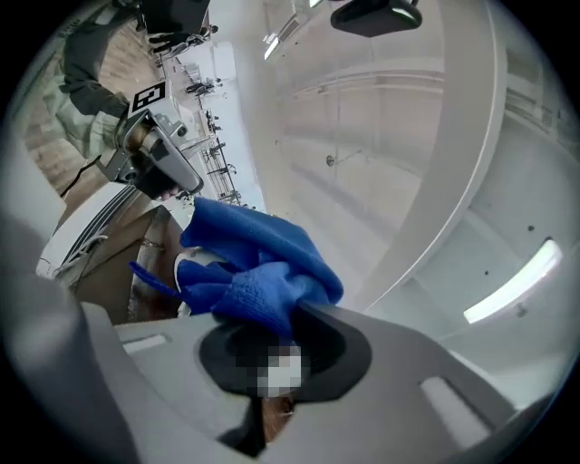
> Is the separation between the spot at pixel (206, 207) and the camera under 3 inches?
no
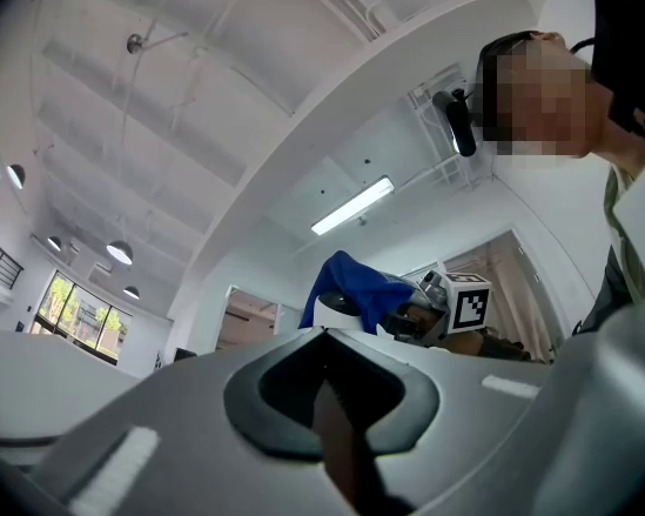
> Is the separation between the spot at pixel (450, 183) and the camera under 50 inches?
no
